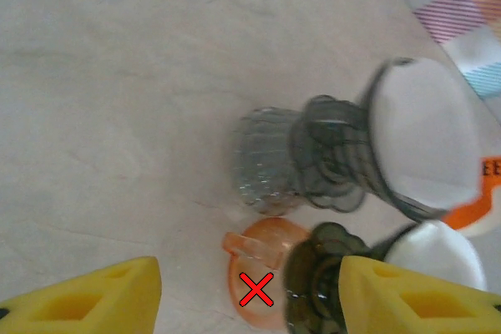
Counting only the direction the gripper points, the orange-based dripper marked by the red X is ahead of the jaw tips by 160 mm.
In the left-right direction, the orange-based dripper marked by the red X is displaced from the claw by 9 mm right.
